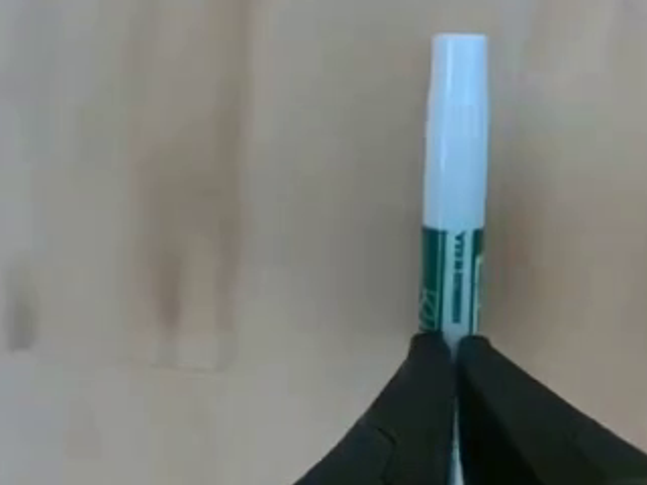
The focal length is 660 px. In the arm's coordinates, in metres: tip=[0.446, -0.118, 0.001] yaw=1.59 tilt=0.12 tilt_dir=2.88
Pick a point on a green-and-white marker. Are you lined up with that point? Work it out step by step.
Green-and-white marker: pixel (459, 87)
Spot straight below the gripper: (445, 336)
Offset right in the image ≈ 0.000 m
Offset up in the image ≈ 0.043 m
Image right, in the arm's axes = (cos(yaw), sin(yaw)) = (cos(1.59), sin(1.59)) = (-0.019, 1.000)
Image up, in the arm's axes = (-sin(yaw), cos(yaw)) = (-1.000, -0.019)
Move = offset right × image right + offset up × image up = 0.000 × (-0.019, 1.000) + 0.043 × (-1.000, -0.019) = (-0.043, -0.001) m
Target = tip + move = (0.446, -0.118) + (-0.043, -0.001) = (0.403, -0.119) m
Distance to move = √((-0.043)² + (-0.001)²) = 0.043 m
Lined up (within 0.02 m)? 0.043 ≥ 0.02, so no
